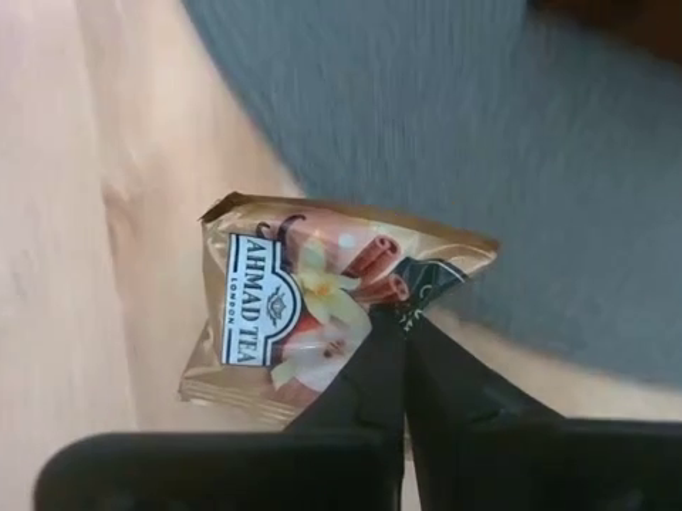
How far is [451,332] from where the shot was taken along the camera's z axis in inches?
4.76

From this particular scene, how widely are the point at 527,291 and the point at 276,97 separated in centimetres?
8.5

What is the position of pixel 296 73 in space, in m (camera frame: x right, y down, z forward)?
(-0.012, -0.049, 0.125)

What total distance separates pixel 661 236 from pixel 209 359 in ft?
0.395

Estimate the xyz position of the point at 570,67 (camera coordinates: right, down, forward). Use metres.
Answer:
(0.060, -0.049, 0.118)

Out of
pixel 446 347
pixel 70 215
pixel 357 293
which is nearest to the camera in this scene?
pixel 446 347

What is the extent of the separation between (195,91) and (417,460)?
0.358 ft

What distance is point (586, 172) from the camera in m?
0.117

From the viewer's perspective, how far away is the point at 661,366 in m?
0.115

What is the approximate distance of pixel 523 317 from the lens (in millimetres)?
118

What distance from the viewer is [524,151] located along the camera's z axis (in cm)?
11.9

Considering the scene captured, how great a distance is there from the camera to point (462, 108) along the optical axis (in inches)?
4.76

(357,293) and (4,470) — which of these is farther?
(4,470)

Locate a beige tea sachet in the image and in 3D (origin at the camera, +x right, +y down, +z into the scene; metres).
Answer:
(318, 305), at (-0.005, 0.012, 0.113)

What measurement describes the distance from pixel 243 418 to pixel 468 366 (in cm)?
7.2

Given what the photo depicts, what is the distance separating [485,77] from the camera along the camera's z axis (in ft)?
0.396

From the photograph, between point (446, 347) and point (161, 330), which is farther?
point (161, 330)

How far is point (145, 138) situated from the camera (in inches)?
5.12
